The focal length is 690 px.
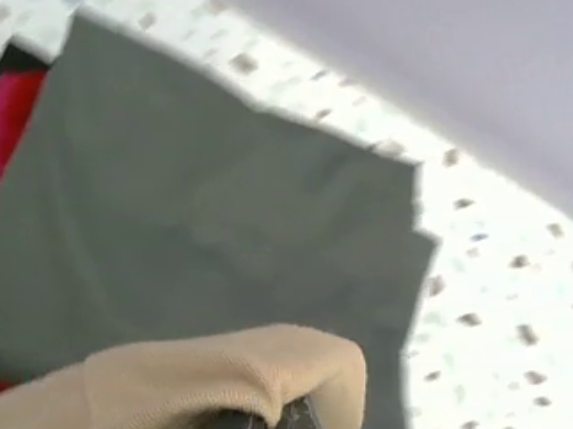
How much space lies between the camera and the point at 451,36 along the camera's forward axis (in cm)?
60.6

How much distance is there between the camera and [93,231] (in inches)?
13.21

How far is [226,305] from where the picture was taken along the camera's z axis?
0.348 metres

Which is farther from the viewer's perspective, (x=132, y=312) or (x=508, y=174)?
(x=508, y=174)

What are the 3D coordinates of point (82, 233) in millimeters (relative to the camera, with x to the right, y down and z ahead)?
(-97, 9, 333)

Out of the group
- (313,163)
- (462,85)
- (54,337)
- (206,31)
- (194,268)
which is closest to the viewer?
(54,337)

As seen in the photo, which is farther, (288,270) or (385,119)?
(385,119)

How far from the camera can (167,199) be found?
1.179 ft

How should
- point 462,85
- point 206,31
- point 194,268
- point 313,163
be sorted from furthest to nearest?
point 462,85 → point 206,31 → point 313,163 → point 194,268

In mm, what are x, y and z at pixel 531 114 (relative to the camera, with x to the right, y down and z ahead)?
(226, -92, 642)

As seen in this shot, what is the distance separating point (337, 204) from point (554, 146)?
0.344 m

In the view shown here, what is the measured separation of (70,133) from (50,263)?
6.9 cm

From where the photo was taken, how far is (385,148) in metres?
0.613

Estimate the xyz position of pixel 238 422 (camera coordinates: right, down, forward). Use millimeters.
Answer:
(-8, 35, 113)

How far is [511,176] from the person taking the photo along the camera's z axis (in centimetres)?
66.9

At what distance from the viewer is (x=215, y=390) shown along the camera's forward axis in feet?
0.390

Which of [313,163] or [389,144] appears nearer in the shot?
[313,163]

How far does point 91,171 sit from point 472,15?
1.222ft

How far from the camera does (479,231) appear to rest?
616 mm

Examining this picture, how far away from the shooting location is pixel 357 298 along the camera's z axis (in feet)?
1.274

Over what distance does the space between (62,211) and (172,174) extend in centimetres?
6.0

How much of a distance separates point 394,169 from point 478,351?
8.02 inches

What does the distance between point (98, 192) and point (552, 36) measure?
410 mm
